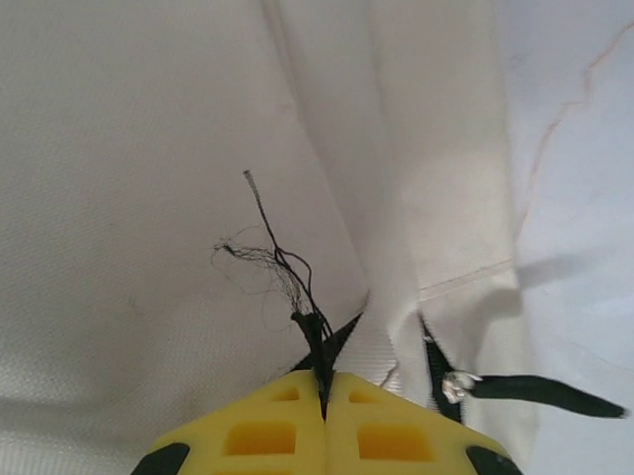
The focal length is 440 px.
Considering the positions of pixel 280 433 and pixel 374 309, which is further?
pixel 374 309

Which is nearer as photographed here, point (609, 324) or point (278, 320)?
point (278, 320)

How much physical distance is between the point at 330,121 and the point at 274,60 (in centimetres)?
2.8

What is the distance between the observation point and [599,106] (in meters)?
0.172

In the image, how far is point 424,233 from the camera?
174 mm

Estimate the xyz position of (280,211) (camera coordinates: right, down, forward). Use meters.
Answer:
(-0.012, -0.009, 0.149)

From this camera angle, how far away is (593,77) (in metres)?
0.170

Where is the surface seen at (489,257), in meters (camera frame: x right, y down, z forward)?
(0.070, 0.008, 0.179)

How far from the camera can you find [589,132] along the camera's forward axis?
6.81 inches

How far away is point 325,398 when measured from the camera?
0.079 m

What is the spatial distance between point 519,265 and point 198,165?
5.23 inches

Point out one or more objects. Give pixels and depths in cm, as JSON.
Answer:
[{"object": "white webbing strip", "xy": [378, 358], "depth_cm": 15.7}]

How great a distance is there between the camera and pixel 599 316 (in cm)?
18.7

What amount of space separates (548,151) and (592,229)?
0.039 metres

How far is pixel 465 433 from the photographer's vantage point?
67 millimetres

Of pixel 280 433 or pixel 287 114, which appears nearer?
pixel 280 433

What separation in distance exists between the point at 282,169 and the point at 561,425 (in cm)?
17.0

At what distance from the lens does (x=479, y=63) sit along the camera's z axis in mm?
168
